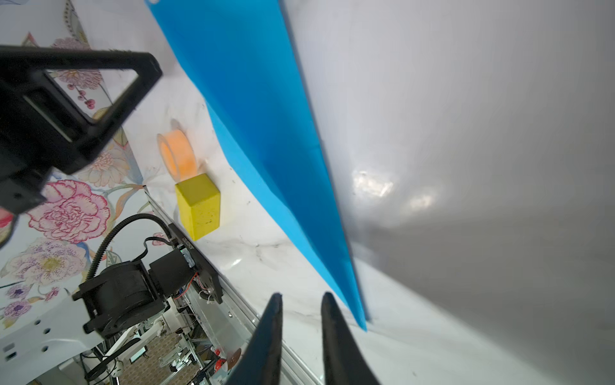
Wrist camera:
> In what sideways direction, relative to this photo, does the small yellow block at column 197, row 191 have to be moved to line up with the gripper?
Right
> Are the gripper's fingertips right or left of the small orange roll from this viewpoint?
Right
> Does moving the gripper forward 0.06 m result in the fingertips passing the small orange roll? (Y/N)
N
